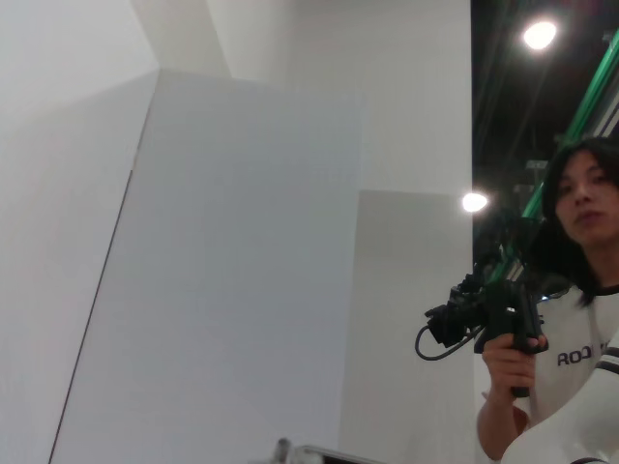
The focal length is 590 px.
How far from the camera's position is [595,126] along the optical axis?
3130 millimetres

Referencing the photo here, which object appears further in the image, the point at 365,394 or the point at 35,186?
the point at 365,394

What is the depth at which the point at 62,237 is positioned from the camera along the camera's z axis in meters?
0.782

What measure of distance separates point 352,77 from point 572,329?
150.7 cm

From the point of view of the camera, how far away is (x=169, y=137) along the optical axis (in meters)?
1.004

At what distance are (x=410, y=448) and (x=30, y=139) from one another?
51.87 inches

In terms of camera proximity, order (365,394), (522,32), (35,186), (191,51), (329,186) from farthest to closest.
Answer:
1. (522,32)
2. (365,394)
3. (191,51)
4. (329,186)
5. (35,186)

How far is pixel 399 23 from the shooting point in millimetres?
2459

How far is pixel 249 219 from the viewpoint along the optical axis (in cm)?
94.2

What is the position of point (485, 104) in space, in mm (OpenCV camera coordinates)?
(1195, -856, 3898)

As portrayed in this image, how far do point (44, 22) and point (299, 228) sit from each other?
451 mm

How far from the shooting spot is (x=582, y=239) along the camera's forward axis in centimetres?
106.2

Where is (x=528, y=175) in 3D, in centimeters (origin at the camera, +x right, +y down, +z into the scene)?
(163.9, -43.3, 431.7)

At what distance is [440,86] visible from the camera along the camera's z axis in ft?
7.477

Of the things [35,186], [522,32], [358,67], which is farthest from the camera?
[522,32]

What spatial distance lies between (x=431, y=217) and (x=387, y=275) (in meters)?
0.271

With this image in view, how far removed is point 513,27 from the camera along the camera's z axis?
3382 millimetres

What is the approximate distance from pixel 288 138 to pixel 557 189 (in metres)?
0.520

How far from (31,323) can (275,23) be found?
1.668 metres

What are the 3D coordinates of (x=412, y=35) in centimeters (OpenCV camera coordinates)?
(44.7, -81.7, 242.4)

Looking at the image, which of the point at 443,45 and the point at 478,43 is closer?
the point at 443,45

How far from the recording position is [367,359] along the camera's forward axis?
69.94 inches

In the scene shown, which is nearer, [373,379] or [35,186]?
[35,186]
